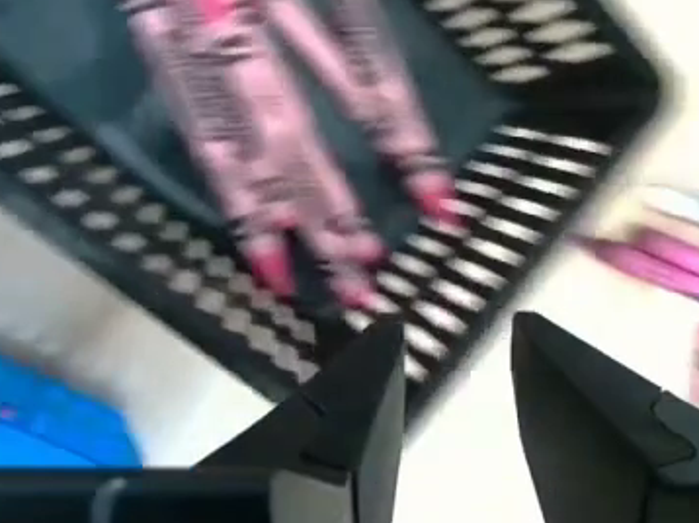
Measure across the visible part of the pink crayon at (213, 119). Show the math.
True size: about 1.5 cm
Endpoints: (183, 134), (236, 108)
Size in the image = sqrt((236 - 183)^2 + (134 - 108)^2) = 59 px
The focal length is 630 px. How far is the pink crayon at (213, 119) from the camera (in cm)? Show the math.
Distance from the camera = focal length * true size / size in the image = 630 * 1.5 / 59 = 16.0 cm
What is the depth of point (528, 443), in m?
0.097
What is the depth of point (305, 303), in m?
0.174
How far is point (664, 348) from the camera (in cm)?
22.2
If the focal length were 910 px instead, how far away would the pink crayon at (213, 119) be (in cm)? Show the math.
Distance from the camera = focal length * true size / size in the image = 910 * 1.5 / 59 = 23.1 cm
